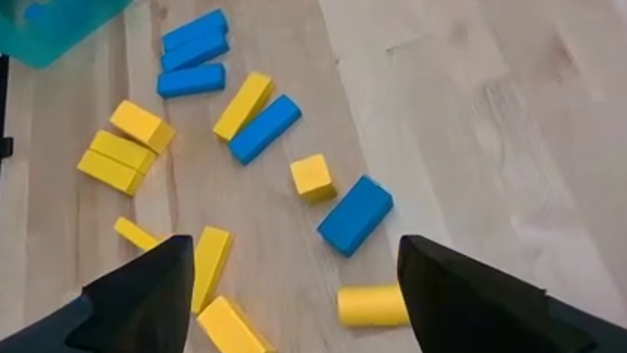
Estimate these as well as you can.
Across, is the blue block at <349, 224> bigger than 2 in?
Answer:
no
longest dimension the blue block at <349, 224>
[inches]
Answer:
2.4 in
